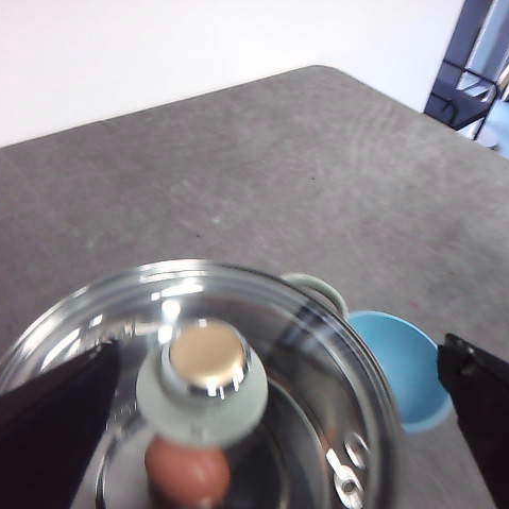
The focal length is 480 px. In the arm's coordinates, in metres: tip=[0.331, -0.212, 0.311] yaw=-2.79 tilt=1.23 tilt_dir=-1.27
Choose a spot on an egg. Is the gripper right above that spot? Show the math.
Egg: pixel (191, 476)
Going straight down, the gripper lands: below the picture
Gap right in the picture ~ -0.029 m
Gap up in the picture ~ 0.063 m
Picture right, in the arm's axes = (cos(yaw), sin(yaw)) = (cos(-2.79), sin(-2.79)) = (-0.939, -0.344)
Picture up, in the arm's axes = (-sin(yaw), cos(yaw)) = (0.344, -0.939)
Move = gap right * picture right + gap up * picture up = -0.029 * (-0.939, -0.344) + 0.063 * (0.344, -0.939) = (0.049, -0.049) m
Goal = tip + move = (0.331, -0.212) + (0.049, -0.049) = (0.380, -0.261) m
Length of the move = sqrt(0.049**2 + (-0.049)**2) = 0.069 m
Lined up (within 0.02 m)? 0.069 >= 0.02, so no
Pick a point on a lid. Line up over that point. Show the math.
Lid: pixel (207, 328)
Going straight down, the gripper lands: below the picture
Gap right in the picture ~ -0.026 m
Gap up in the picture ~ 0.091 m
Picture right, in the arm's axes = (cos(yaw), sin(yaw)) = (cos(-2.79), sin(-2.79)) = (-0.939, -0.344)
Picture up, in the arm's axes = (-sin(yaw), cos(yaw)) = (0.344, -0.939)
Move = gap right * picture right + gap up * picture up = -0.026 * (-0.939, -0.344) + 0.091 * (0.344, -0.939) = (0.056, -0.077) m
Goal = tip + move = (0.331, -0.212) + (0.056, -0.077) = (0.387, -0.289) m
Length of the move = sqrt(0.056**2 + (-0.077)**2) = 0.095 m
Lined up before the move (within 0.02 m)? 0.095 >= 0.02, so no
